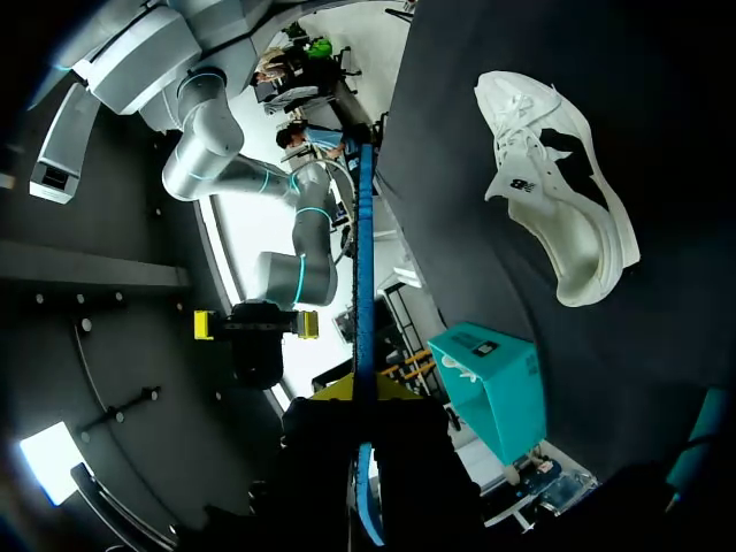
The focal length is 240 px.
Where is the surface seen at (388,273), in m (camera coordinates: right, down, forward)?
(0.297, -0.118, 3.272)

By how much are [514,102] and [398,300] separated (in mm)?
3136

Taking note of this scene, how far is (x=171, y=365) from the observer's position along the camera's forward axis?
79.68 inches

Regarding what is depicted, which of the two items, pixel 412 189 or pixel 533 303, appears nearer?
pixel 533 303

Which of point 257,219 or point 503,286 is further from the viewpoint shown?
point 257,219

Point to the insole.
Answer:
(365, 265)

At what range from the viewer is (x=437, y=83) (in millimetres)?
321

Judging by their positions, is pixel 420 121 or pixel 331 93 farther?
pixel 331 93

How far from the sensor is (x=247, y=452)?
2.465 metres

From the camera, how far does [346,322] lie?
9.500 feet

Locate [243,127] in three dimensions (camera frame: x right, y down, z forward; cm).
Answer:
(-208.2, -262.3, 311.6)

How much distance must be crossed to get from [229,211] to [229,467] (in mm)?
3565

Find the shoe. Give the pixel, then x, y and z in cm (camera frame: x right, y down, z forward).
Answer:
(564, 201), at (16.6, -6.7, 14.5)

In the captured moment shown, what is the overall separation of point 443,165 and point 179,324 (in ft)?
11.265

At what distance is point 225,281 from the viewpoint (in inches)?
112.42

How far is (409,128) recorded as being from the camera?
50.9 centimetres

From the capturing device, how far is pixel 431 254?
0.788m

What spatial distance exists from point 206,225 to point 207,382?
214.7cm

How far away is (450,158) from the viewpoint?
43.2 centimetres
